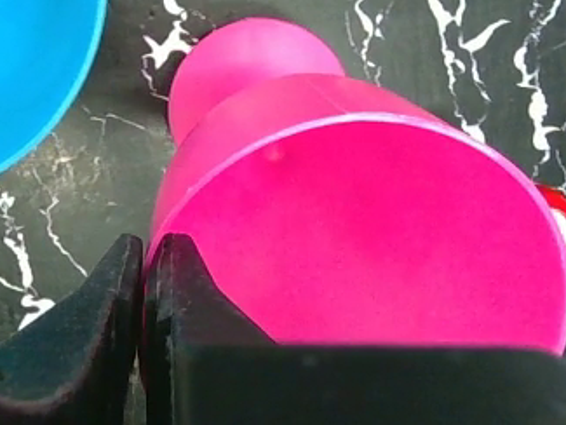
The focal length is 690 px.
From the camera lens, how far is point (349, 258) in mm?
196

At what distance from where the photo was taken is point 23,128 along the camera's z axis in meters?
0.13

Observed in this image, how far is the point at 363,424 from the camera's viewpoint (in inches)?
1.29

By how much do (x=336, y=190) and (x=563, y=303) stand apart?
0.07 m

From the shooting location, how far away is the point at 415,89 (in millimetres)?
321

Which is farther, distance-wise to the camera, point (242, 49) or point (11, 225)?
point (11, 225)

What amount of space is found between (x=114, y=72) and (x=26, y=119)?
15.5 cm

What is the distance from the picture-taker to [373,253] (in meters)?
0.19

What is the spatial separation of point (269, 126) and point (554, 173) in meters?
0.26

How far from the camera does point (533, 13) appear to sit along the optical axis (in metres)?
0.32

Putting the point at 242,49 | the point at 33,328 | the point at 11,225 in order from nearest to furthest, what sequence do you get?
the point at 33,328, the point at 242,49, the point at 11,225

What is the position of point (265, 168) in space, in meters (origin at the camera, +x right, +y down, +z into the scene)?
(-0.006, -0.014, 0.208)

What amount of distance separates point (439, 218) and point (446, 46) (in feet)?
0.53

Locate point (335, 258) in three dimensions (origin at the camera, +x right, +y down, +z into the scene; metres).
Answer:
(0.014, 0.013, 0.198)

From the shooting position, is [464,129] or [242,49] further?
[464,129]

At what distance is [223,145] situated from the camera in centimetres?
13.7

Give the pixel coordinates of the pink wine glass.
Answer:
[359,218]

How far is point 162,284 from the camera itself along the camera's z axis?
109mm
